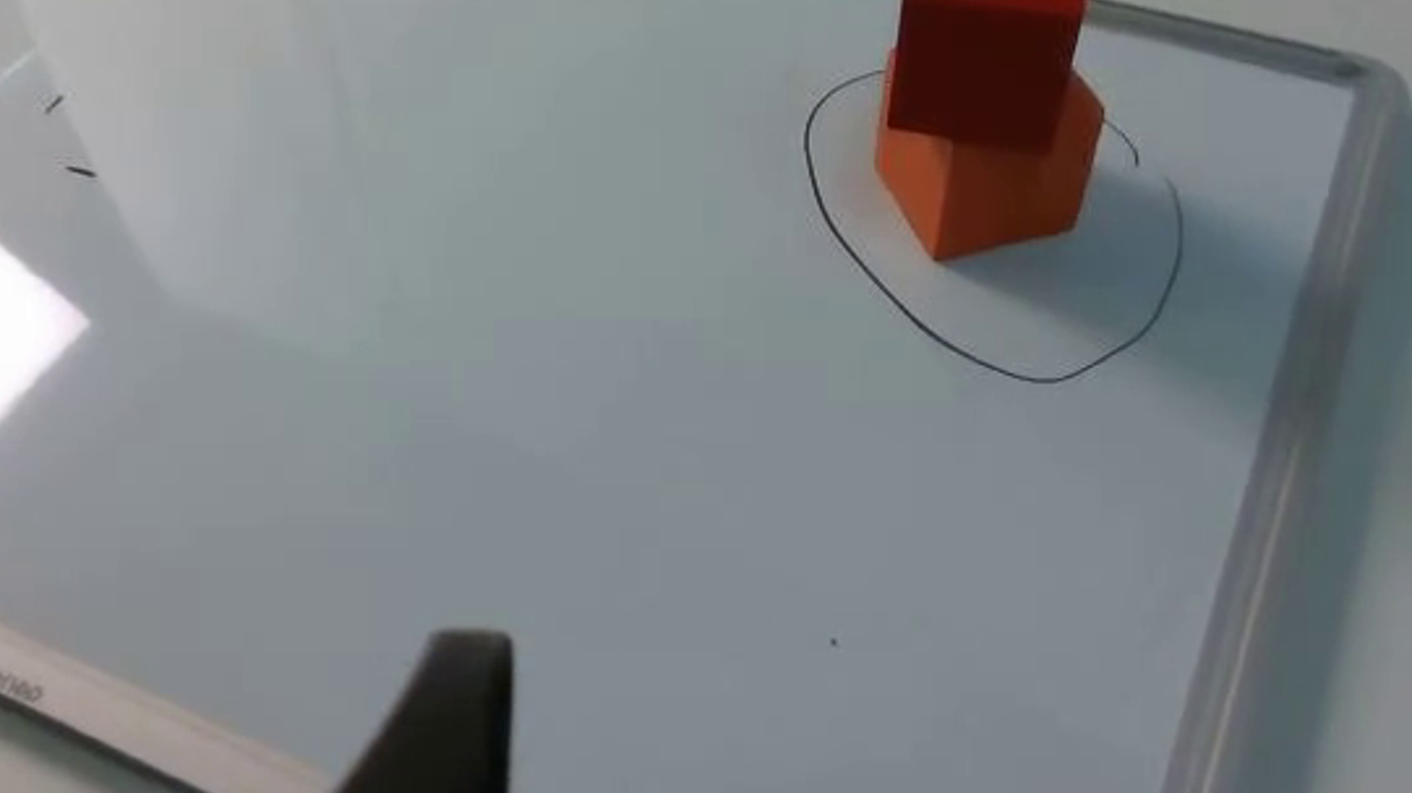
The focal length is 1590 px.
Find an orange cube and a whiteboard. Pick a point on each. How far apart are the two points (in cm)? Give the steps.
Orange cube: at (969, 199), depth: about 48.9 cm
Whiteboard: at (296, 262), depth: about 52.9 cm
Offset in the image plane: about 21.4 cm
Depth offset = 52.9 - 48.9 = 4.0 cm
Distance = sqrt(offset in the image plane^2 + depth offset^2) = sqrt(21.4^2 + 4.0^2) = 21.8 cm
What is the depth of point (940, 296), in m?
0.50
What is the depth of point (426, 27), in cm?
60.9
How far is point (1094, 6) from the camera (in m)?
0.59
